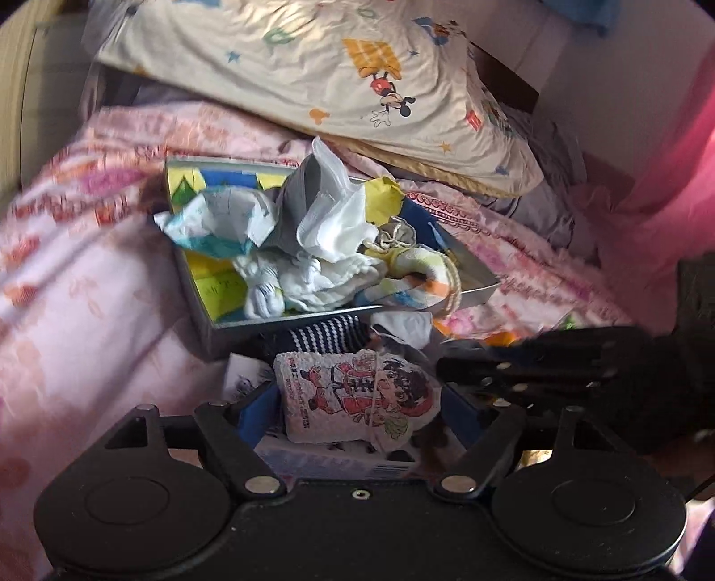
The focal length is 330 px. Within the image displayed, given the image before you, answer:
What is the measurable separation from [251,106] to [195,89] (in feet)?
0.31

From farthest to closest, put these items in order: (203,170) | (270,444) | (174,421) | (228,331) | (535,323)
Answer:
(535,323) > (203,170) > (228,331) > (270,444) > (174,421)

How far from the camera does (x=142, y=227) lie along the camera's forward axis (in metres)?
0.24

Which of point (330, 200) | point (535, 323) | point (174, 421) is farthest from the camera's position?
point (535, 323)

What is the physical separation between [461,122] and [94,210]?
63.6 cm

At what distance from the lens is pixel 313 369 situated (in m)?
0.16

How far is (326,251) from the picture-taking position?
0.24m

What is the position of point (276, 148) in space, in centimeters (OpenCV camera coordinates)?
(-14.2, -26.7, 50.2)

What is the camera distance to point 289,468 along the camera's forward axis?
155 millimetres

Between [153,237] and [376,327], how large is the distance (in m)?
0.20

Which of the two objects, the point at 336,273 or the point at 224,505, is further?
the point at 336,273

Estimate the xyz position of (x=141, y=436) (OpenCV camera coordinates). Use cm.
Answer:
(-6.6, 3.8, 7.9)

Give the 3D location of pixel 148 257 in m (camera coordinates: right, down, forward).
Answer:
(-0.170, -0.041, 0.226)

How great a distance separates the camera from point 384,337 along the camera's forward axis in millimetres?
213

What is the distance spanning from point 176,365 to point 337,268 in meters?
0.14

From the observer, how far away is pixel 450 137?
1.897 feet

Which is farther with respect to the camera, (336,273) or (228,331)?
(336,273)

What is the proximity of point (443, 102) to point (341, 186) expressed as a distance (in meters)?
0.49

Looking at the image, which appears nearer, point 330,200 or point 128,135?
point 330,200

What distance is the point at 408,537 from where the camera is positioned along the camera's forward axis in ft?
0.15

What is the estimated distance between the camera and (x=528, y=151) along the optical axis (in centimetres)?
70.9

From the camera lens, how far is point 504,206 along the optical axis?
2.287 ft

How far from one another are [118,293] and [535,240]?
2.692 feet
